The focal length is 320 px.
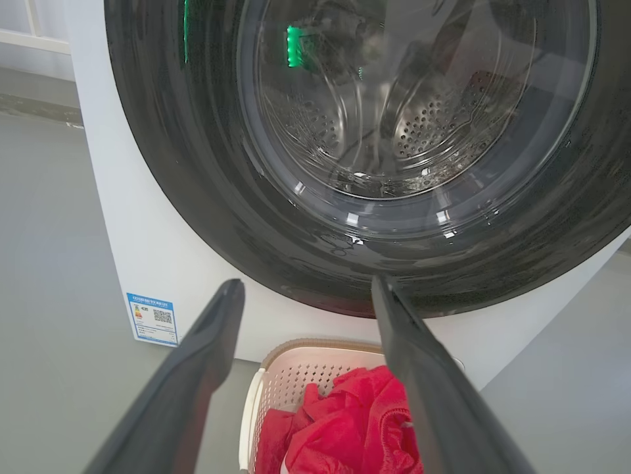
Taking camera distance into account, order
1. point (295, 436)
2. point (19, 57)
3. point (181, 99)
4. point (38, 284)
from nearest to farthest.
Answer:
point (181, 99) < point (295, 436) < point (38, 284) < point (19, 57)

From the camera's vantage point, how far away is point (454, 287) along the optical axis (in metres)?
0.342

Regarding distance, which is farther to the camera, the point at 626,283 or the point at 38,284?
the point at 626,283

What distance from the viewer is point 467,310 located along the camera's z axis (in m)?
0.356

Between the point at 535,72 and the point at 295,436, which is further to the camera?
the point at 295,436

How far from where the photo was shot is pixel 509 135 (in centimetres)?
30.2

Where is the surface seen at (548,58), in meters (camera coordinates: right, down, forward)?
(0.185, -0.142, 0.245)

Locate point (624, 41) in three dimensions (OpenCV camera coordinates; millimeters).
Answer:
(217, -138, 210)

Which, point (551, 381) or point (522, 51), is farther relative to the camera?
point (551, 381)

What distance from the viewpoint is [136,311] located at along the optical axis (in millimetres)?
461

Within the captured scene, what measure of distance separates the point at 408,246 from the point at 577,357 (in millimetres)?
633

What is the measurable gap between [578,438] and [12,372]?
2.933ft

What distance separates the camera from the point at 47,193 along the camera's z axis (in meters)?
0.704

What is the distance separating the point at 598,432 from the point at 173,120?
0.813 m

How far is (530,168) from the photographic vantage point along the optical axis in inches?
11.64

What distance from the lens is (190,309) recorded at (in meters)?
0.448

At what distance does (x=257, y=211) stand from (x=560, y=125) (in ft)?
0.917

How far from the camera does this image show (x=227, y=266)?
0.390 m

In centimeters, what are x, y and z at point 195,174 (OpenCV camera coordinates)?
(-10.4, -5.3, 28.0)

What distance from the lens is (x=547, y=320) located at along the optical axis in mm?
415

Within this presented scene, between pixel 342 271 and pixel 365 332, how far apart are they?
14.3 centimetres

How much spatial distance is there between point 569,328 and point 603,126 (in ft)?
2.311

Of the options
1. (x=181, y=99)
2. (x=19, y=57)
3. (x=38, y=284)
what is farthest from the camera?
(x=19, y=57)
